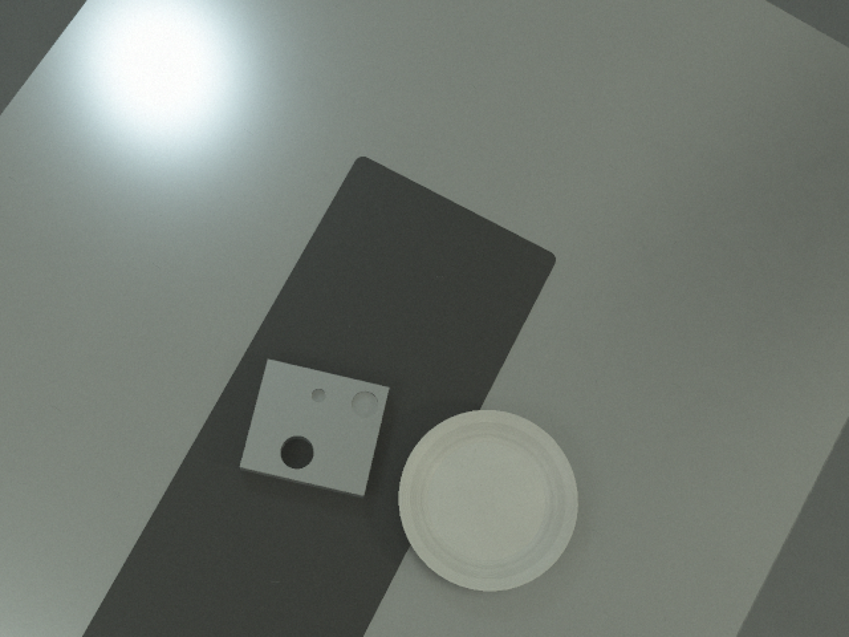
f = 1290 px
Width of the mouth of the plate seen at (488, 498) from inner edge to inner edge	15.5 cm
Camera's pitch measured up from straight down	15 degrees
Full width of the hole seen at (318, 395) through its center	1.3 cm
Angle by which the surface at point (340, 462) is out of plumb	90 degrees
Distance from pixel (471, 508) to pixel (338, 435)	13.4 cm
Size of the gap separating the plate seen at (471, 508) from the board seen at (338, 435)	2.8 cm
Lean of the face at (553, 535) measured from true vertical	60 degrees
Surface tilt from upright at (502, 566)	61 degrees
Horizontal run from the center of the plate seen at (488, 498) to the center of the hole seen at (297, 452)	17.2 cm
